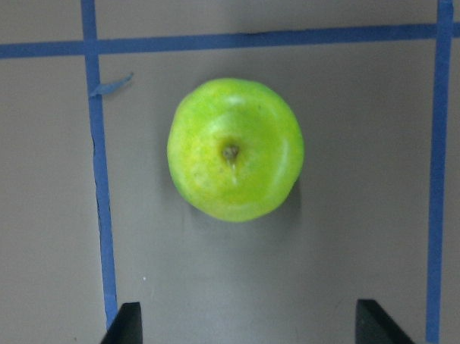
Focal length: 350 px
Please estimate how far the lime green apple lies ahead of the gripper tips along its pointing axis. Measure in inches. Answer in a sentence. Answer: Along where the gripper points, the separation between its tips and the lime green apple is 2.5 inches.
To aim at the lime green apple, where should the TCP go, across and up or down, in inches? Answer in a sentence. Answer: To point right at the lime green apple, I need to shift 0.1 inches to the left and 2.8 inches up.
